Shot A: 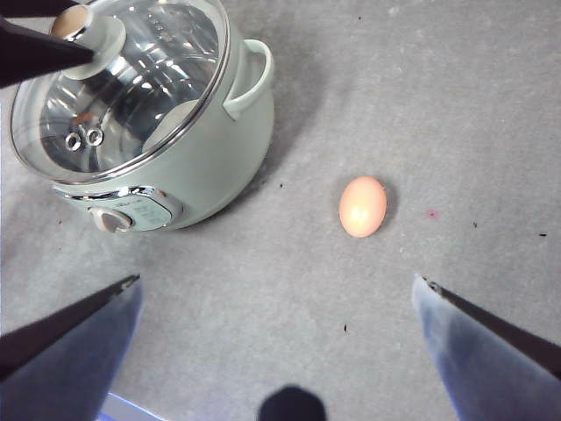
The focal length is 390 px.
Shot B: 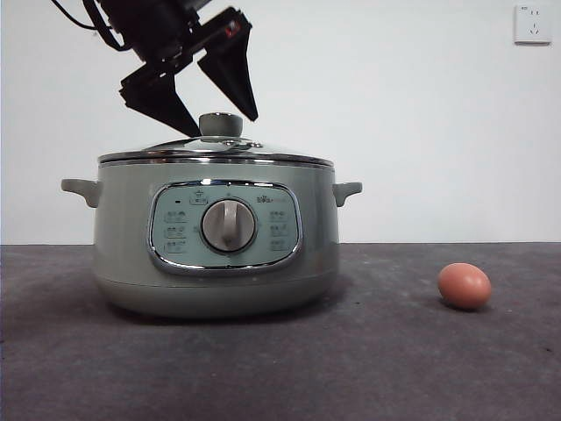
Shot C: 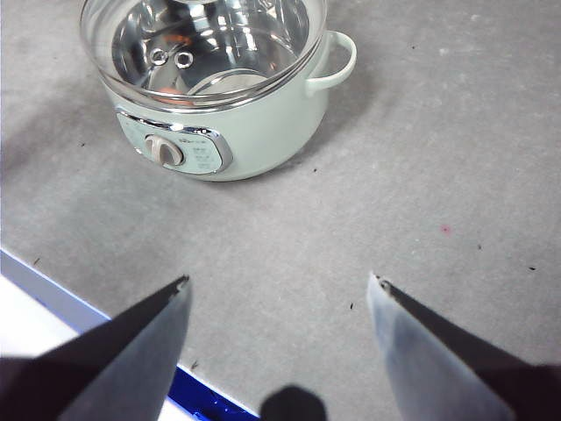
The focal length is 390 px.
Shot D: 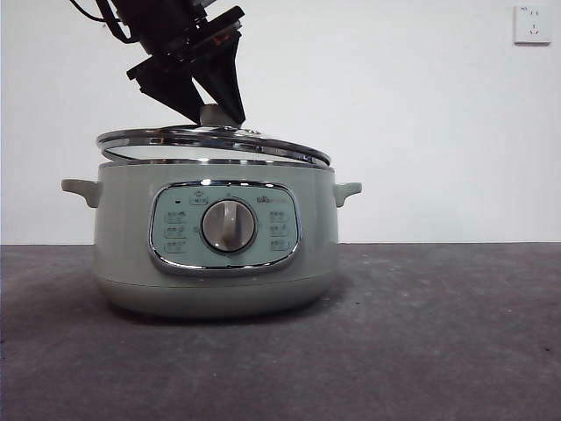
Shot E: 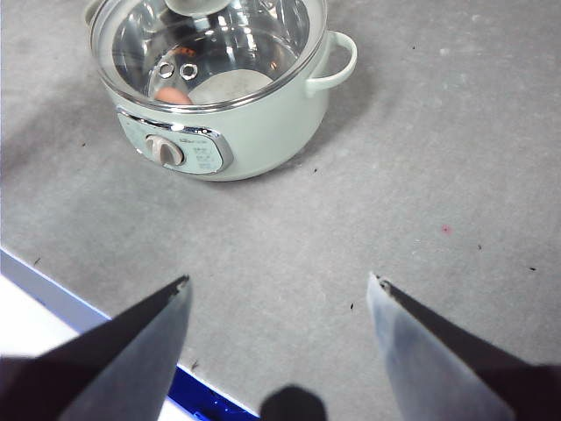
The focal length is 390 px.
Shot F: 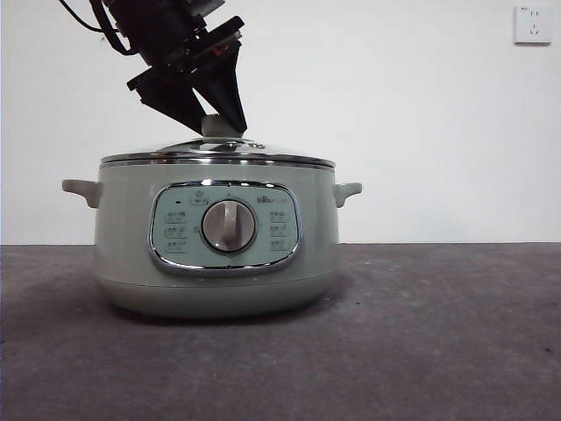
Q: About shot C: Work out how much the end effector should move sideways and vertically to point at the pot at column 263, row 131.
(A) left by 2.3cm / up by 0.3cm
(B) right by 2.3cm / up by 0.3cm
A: A
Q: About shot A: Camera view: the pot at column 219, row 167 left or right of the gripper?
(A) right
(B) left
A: B
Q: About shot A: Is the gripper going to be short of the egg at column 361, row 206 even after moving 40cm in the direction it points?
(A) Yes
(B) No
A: B
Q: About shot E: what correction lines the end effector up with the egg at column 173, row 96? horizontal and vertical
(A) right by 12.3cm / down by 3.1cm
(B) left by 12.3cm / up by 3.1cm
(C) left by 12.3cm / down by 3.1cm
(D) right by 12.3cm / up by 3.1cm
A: B
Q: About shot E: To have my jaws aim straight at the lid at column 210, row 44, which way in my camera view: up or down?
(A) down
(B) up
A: B
